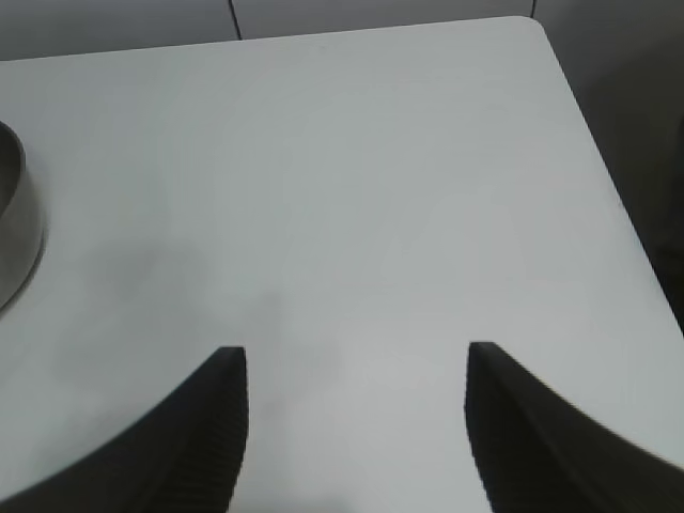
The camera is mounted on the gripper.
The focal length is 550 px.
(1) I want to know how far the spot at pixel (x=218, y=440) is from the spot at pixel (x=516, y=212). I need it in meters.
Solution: 0.352m
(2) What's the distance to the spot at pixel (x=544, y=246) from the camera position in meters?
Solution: 0.390m
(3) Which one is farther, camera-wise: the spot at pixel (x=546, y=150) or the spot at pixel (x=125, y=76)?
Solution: The spot at pixel (x=125, y=76)
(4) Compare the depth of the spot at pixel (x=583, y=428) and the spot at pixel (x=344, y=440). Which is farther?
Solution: The spot at pixel (x=344, y=440)
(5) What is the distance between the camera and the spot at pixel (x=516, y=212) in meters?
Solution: 0.411m
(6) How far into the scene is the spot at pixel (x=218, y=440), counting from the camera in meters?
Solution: 0.098m
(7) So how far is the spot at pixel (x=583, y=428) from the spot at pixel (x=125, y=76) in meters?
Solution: 0.558m
